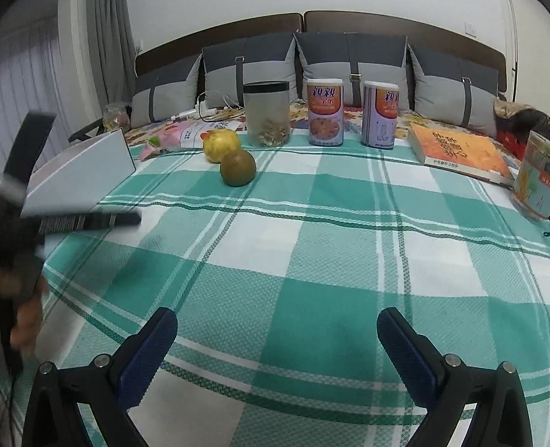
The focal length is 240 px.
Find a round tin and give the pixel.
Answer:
(541, 174)

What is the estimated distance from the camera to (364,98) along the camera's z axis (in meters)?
0.36

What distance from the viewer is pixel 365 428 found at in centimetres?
9.0

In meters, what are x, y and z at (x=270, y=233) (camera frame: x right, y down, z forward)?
(-0.004, 0.010, 0.232)

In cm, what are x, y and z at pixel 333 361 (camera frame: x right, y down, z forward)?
(3.8, 8.7, 12.9)

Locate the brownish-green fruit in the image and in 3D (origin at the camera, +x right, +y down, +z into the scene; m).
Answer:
(237, 168), at (-0.047, -0.070, 0.295)

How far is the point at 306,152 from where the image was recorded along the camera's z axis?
38.7 centimetres

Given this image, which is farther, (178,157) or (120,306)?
(178,157)

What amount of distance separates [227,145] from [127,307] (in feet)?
0.93

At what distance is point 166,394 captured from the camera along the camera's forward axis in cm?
11.4

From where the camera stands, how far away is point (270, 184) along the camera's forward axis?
12.12 inches

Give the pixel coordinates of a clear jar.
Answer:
(266,113)

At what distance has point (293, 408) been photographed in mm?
107

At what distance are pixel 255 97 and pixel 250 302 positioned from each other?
1.139 ft

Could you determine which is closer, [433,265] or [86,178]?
[433,265]

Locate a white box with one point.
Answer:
(80, 172)

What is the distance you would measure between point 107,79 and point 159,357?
2077 millimetres

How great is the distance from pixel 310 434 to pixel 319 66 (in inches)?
50.89

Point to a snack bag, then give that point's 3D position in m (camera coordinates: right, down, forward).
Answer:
(172, 138), at (-0.217, -0.185, 0.450)

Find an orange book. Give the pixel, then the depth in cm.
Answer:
(461, 151), 32.2 cm

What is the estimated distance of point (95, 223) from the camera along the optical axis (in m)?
0.13

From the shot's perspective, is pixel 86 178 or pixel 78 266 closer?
pixel 78 266

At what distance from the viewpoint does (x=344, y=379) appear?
4.66 inches
